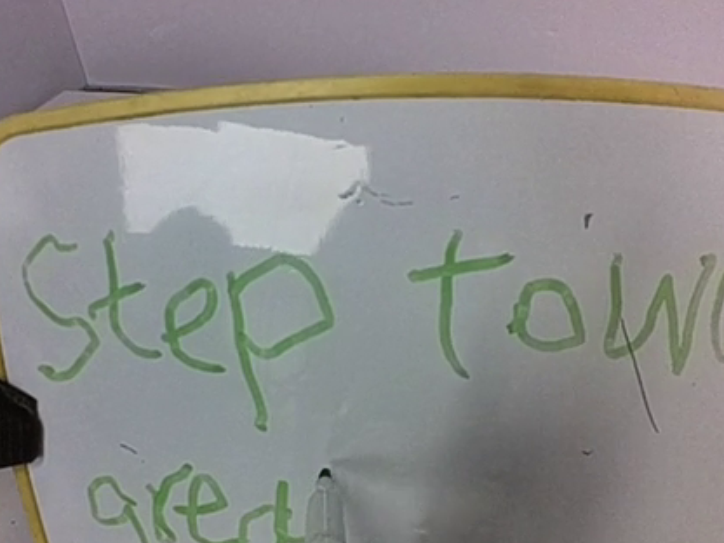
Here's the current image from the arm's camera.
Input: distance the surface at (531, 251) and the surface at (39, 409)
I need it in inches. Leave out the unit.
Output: 5.6
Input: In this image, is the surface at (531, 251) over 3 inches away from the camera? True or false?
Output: true
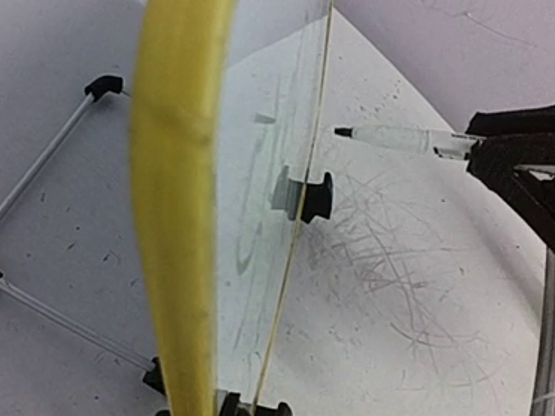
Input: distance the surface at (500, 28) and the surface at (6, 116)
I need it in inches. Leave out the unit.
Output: 22.0
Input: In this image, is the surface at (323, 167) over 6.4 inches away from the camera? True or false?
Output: true
